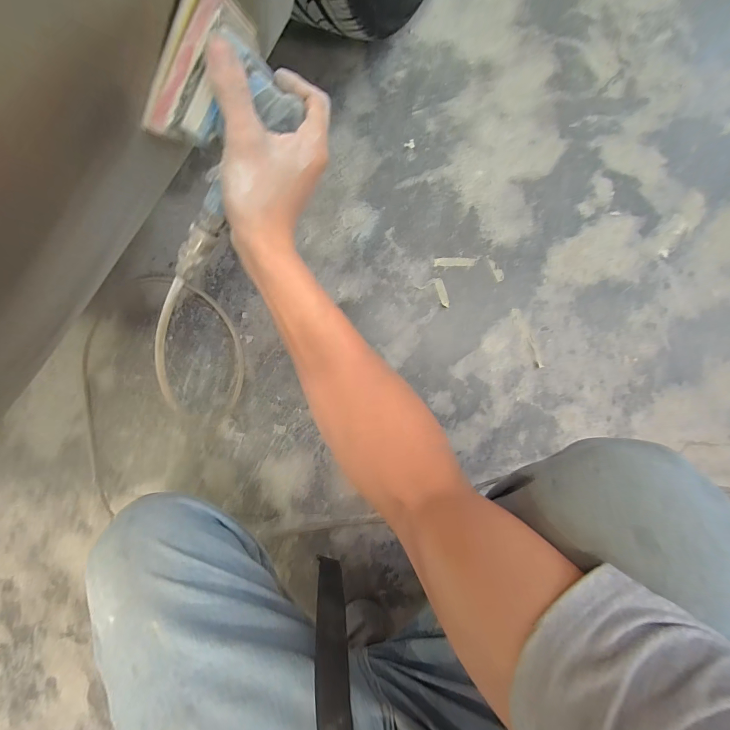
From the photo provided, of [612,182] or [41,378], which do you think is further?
[41,378]

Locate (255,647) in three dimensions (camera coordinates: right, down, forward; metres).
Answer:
(-0.104, 0.269, 0.325)

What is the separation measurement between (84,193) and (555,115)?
684 mm

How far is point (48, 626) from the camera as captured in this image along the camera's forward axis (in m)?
0.664

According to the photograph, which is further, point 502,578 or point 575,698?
point 502,578

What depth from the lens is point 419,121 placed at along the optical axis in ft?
1.960

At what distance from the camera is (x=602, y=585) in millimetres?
183

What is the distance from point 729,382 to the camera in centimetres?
56.7

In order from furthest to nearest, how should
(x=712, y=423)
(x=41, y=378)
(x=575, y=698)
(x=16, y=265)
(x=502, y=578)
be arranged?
(x=41, y=378) > (x=712, y=423) > (x=16, y=265) > (x=502, y=578) > (x=575, y=698)

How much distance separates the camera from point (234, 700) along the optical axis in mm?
313

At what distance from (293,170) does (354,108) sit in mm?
476

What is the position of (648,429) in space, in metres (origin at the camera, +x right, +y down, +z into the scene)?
(0.479, 0.108, 0.578)

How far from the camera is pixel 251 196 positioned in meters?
0.241

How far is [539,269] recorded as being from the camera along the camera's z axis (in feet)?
1.920

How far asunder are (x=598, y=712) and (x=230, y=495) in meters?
0.604

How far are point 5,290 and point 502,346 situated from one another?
1.984ft

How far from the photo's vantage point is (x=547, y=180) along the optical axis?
0.579m

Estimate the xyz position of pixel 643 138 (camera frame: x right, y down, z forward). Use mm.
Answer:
(457, -372, 559)

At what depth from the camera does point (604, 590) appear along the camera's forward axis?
0.594 feet

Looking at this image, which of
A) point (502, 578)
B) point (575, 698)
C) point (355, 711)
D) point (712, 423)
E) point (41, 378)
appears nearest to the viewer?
point (575, 698)

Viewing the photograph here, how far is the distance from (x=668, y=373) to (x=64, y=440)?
1.098m

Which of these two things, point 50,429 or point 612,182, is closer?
point 612,182

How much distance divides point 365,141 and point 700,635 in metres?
0.706
